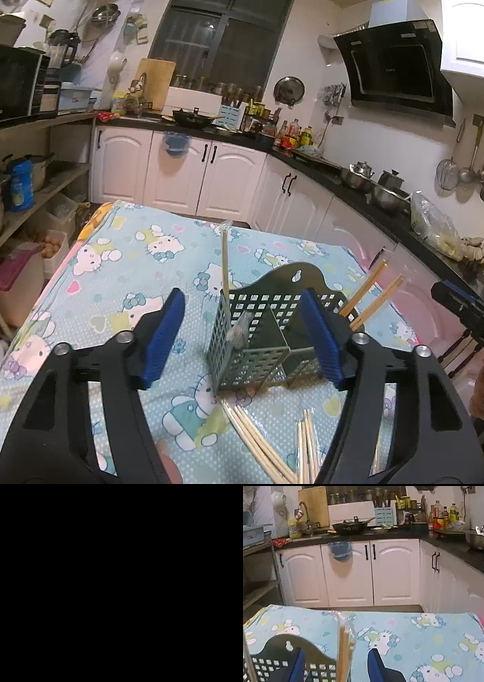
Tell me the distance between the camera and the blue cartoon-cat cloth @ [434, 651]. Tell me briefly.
Roughly 43.4 cm from the viewpoint.
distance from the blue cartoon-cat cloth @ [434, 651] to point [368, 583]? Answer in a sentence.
I get 128.4 cm.
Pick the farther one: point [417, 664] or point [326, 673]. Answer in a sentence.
I think point [417, 664].
